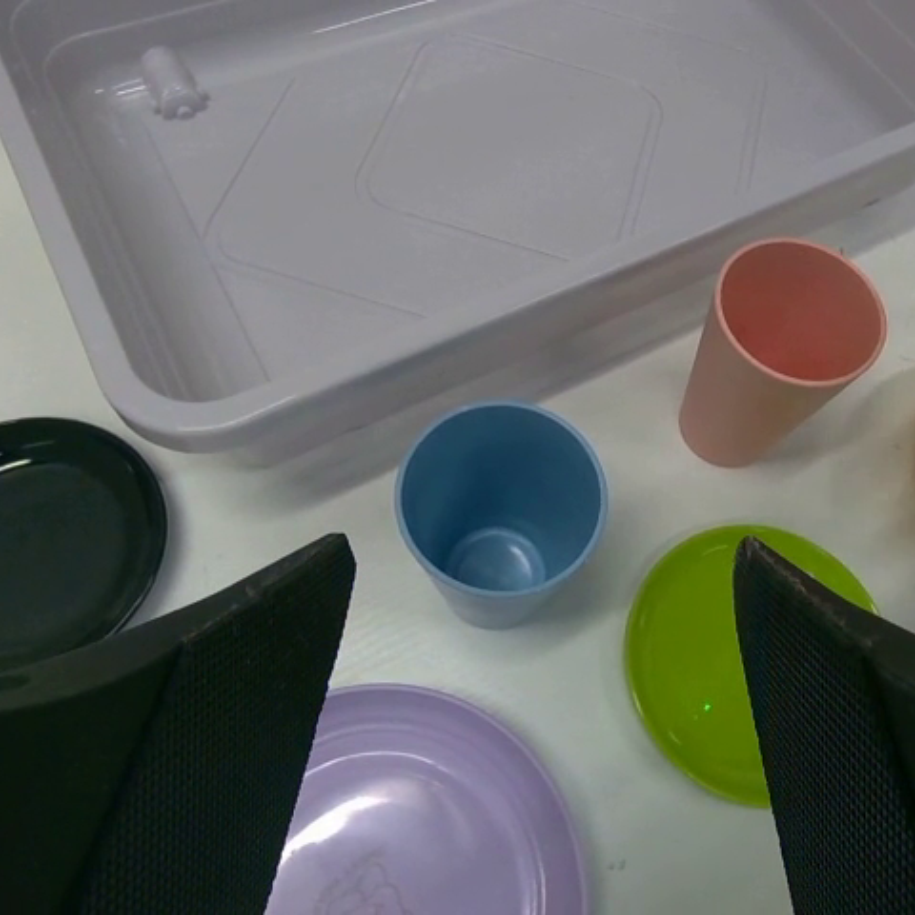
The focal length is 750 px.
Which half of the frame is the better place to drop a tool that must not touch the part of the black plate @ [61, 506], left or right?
right

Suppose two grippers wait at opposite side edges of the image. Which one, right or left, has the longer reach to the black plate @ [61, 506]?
right

